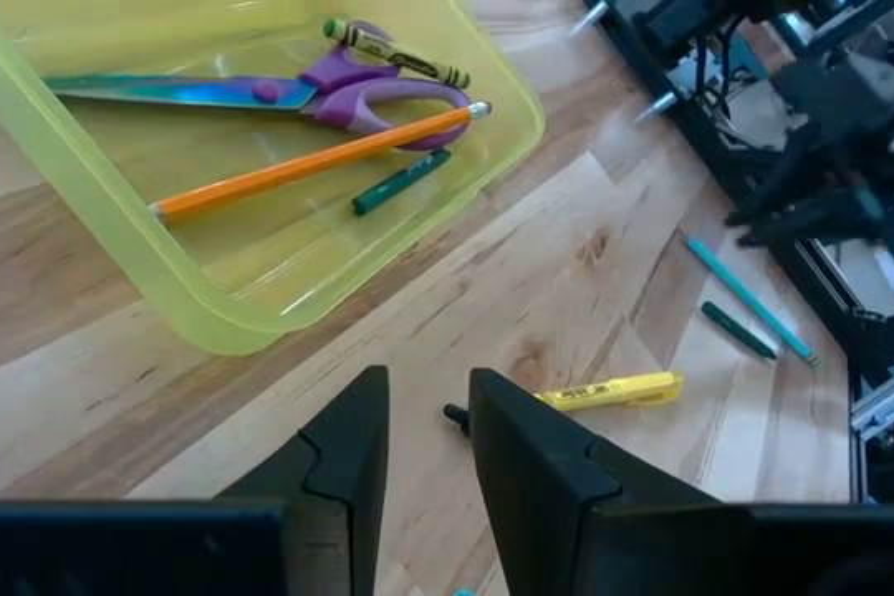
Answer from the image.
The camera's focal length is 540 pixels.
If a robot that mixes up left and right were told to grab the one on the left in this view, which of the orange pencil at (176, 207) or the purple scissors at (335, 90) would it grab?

the purple scissors

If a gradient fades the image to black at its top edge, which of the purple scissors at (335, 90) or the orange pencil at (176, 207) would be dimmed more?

the purple scissors

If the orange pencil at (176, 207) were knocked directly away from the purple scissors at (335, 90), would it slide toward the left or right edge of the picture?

left

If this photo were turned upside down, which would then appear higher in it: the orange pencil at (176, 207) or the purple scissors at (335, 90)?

the orange pencil

